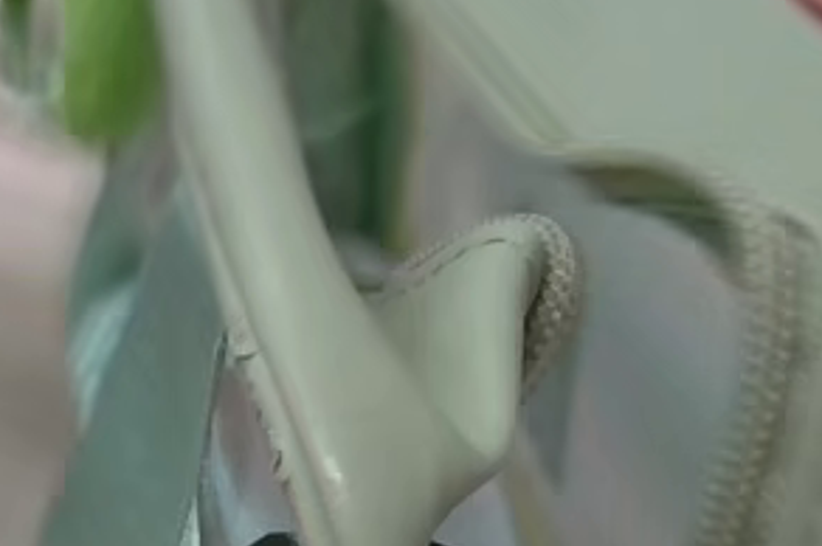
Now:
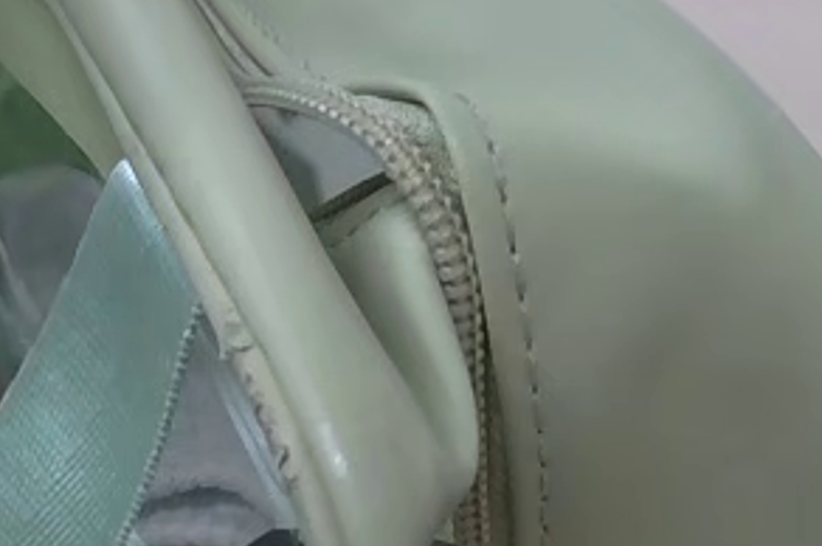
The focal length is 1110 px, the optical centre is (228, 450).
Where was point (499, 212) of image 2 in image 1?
moved
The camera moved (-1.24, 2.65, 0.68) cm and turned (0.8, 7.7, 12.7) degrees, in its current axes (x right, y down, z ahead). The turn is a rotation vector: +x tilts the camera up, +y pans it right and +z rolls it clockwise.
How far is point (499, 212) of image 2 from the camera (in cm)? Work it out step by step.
Match in image 1: it moved, so can't triangulate
Depth ~ 9.4 cm
